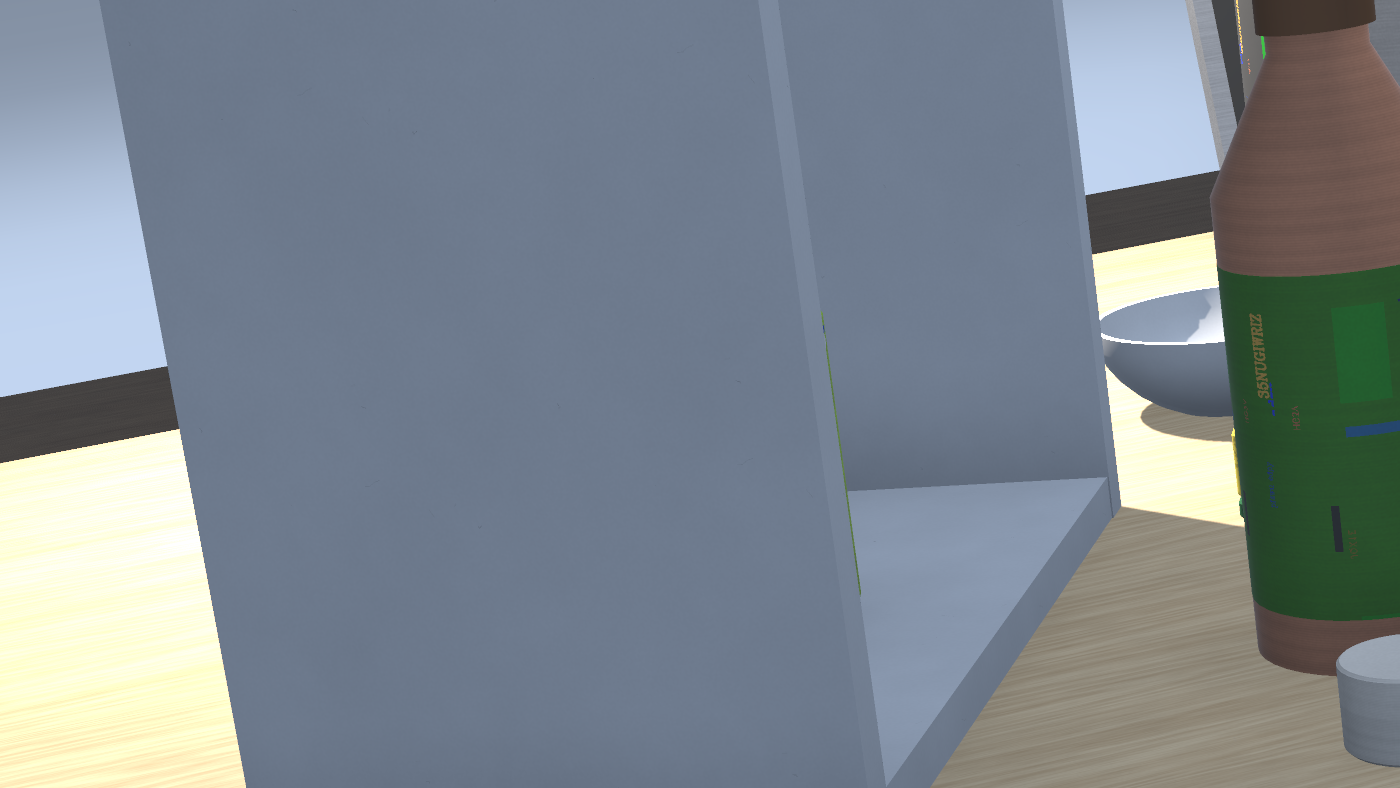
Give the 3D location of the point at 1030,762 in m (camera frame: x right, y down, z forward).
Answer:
(0.081, 0.090, 0.705)

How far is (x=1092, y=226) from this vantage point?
5.22 m

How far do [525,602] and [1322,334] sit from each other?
0.21m

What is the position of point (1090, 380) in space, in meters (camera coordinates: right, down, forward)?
(0.123, -0.004, 0.901)

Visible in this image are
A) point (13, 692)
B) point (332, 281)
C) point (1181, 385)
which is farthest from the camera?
point (1181, 385)

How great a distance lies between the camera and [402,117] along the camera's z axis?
64.6 centimetres

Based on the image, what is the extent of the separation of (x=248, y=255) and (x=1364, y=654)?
0.28 metres

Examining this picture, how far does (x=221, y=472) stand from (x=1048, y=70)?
0.32 meters

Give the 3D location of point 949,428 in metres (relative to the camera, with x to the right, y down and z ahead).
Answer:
(0.080, 0.011, 0.920)

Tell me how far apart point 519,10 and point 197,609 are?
388 millimetres

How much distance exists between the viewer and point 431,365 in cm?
65.9

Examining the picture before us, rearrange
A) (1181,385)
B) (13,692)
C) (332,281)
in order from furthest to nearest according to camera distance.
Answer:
1. (1181,385)
2. (13,692)
3. (332,281)

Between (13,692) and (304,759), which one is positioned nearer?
(304,759)

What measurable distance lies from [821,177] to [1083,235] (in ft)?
0.28

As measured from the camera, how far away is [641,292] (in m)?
0.64

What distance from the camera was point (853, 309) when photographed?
0.92m

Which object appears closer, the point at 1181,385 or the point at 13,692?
the point at 13,692

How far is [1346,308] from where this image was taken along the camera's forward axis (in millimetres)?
710

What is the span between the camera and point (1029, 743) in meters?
0.72

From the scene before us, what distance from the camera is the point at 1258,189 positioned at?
0.72 meters

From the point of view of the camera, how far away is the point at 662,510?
2.129ft

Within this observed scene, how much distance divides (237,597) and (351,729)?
0.04m
